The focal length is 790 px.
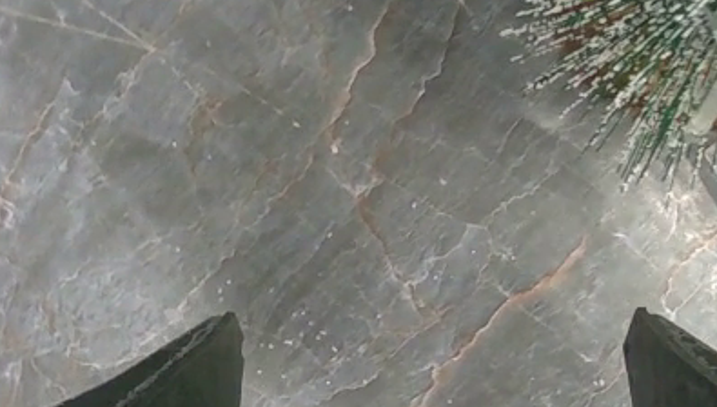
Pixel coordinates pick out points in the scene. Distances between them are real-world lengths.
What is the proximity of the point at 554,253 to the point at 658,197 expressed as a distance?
0.133ft

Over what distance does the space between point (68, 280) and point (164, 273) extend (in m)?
0.03

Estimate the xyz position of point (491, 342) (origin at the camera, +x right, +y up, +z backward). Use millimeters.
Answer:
(45, -47, -263)

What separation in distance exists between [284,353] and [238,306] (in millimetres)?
22

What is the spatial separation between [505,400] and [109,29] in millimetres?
177

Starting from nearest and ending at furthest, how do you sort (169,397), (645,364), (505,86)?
(169,397)
(645,364)
(505,86)

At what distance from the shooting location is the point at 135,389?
0.357ft

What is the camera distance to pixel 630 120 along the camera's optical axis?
10.19 inches

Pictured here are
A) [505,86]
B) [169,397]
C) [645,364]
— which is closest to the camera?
[169,397]

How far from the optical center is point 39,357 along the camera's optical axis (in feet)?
0.87

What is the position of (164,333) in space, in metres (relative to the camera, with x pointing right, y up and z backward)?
(-0.063, -0.043, -0.264)

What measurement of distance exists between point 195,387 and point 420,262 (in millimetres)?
148

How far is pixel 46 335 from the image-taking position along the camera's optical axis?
264mm

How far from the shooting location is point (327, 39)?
25.9 cm

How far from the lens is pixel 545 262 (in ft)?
0.86

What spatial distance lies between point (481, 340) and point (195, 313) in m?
0.10

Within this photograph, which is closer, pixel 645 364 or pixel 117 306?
pixel 645 364

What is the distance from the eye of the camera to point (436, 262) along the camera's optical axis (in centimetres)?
26.2

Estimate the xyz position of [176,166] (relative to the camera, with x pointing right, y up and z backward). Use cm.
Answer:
(-5.8, 1.2, -26.2)

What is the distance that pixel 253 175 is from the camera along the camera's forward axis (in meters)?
0.26

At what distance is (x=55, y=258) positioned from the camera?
0.26 metres

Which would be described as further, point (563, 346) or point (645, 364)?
point (563, 346)

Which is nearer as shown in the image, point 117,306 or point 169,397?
point 169,397
